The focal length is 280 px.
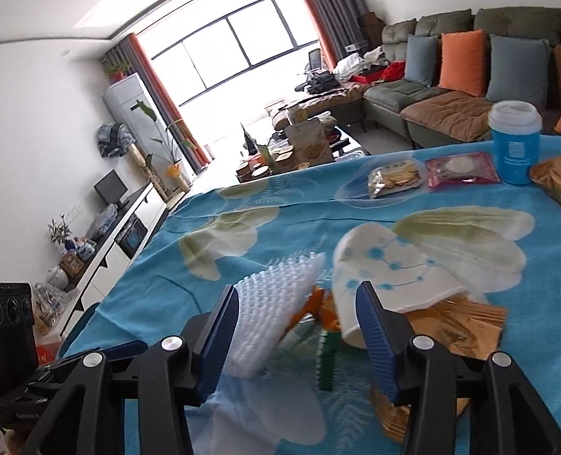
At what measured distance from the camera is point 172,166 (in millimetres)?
3239

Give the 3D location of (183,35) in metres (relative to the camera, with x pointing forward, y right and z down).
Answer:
(3.633, -1.672, -3.178)

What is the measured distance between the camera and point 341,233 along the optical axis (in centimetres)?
27.1

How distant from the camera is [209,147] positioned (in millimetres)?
4061

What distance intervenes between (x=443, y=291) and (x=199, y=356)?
0.128 m

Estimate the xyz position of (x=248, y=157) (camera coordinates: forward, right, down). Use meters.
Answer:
(1.638, -0.194, -0.422)

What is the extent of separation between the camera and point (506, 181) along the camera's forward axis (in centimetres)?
21.0

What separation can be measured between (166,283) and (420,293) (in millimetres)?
310

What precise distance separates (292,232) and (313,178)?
10.7cm

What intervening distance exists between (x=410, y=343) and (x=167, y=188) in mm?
3595

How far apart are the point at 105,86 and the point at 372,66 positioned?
134.35 inches

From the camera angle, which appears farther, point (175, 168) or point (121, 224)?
point (175, 168)

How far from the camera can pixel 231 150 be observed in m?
3.990

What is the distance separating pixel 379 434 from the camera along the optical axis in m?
0.117

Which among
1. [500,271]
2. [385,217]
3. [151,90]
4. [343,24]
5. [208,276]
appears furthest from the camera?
[151,90]

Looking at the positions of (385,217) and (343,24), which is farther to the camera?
(343,24)

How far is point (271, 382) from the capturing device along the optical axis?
17.6cm

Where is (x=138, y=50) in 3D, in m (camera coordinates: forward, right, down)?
(2.847, -1.961, -2.360)

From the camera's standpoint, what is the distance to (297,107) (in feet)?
5.734

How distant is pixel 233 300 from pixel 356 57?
3134 millimetres

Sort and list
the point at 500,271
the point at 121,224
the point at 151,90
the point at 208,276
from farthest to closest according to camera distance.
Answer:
1. the point at 151,90
2. the point at 121,224
3. the point at 208,276
4. the point at 500,271

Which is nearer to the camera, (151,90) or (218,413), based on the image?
(218,413)

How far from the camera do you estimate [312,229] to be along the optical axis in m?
0.299
